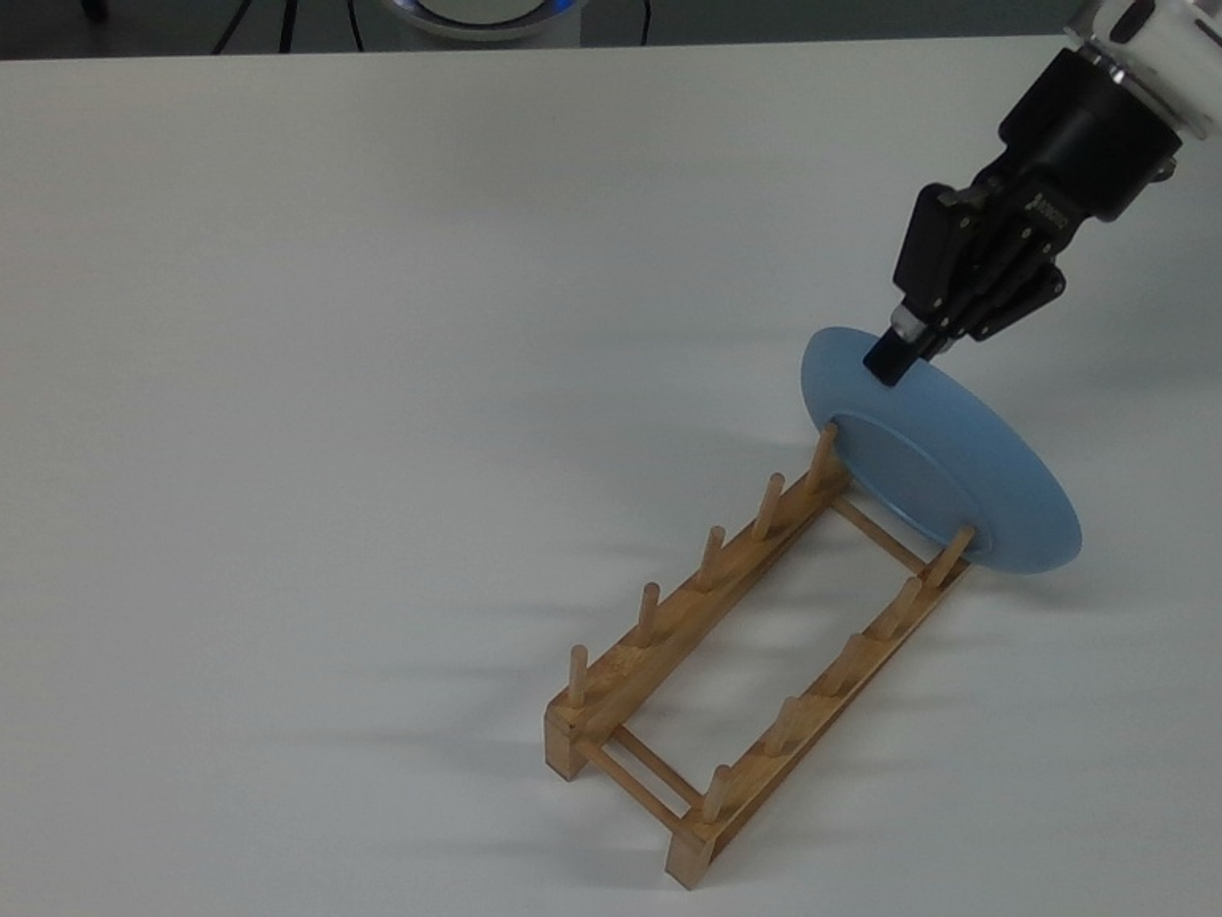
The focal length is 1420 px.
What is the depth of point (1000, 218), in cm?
69.0
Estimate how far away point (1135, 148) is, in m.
0.668
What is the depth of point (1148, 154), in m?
0.673
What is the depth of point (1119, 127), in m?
0.662
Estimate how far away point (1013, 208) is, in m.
0.691
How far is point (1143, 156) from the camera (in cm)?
67.2
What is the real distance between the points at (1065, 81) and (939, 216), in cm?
8.5
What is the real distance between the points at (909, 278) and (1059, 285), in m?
0.099
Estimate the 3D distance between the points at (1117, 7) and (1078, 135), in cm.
5.7
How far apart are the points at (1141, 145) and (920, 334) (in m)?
0.135
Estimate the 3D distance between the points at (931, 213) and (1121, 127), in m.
0.093
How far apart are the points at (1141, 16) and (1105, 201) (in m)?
0.092
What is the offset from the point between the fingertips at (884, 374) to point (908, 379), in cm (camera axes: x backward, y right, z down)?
0.4, 1.2, 0.3
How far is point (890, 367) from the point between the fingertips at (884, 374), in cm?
1.4
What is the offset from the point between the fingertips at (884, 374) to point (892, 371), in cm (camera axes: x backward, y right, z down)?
1.4, 0.1, 0.0
